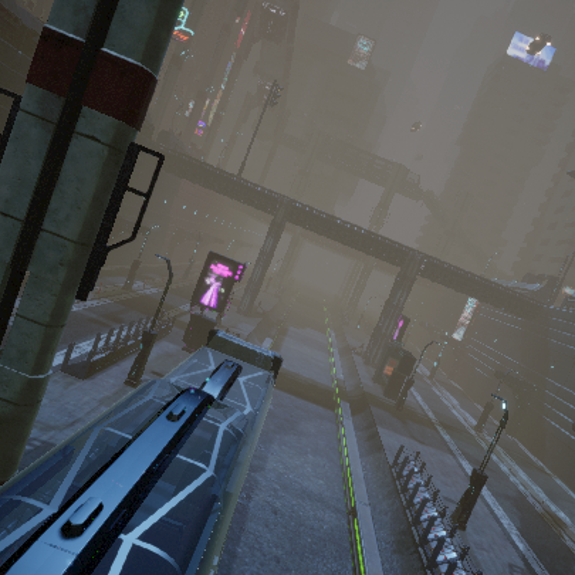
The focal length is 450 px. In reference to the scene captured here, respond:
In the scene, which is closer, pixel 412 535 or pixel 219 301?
pixel 412 535

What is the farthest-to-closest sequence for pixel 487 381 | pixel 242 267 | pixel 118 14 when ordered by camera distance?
pixel 487 381
pixel 242 267
pixel 118 14

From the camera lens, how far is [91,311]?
91.2ft

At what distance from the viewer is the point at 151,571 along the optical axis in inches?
226

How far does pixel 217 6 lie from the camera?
72.0 meters

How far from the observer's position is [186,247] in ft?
215

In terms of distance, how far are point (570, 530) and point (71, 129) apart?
27.6 metres

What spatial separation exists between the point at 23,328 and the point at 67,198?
2.82 meters

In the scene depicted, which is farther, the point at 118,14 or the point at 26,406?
the point at 26,406

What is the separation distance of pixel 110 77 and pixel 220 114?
6583 centimetres

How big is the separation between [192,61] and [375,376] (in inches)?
2255

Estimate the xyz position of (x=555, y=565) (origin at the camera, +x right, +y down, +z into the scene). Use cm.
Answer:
(1120, 1162, 1794)

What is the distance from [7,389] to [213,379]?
4170 mm

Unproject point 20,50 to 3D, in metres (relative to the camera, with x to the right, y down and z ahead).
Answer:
(-13.44, -11.95, 24.27)

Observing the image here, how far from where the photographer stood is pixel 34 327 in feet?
31.3

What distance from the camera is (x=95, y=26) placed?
29.1ft

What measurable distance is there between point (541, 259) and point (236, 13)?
2418 inches

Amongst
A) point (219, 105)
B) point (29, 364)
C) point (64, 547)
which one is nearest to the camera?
point (64, 547)

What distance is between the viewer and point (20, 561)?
3572 mm

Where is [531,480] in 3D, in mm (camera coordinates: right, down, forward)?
(15790, 12496, 28031)

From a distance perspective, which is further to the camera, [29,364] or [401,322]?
[401,322]

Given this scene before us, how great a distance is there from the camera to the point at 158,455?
5699 mm

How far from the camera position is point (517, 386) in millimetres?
37713
